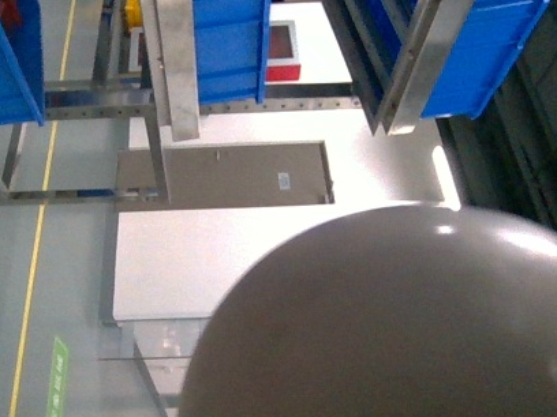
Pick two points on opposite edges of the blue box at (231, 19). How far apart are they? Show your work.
Actual size: about 14.2 cm
Endpoints: (194, 19), (268, 19)
Apparent size = 268 - 194 = 74 px
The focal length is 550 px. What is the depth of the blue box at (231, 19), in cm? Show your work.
Depth = focal length * actual size / apparent size = 550 * 14.2 / 74 = 105.5 cm
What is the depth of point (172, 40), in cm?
103.3
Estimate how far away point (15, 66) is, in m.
1.162
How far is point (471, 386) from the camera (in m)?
0.073
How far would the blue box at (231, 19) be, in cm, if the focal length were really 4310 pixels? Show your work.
Depth = focal length * actual size / apparent size = 4310 * 14.2 / 74 = 827.1 cm
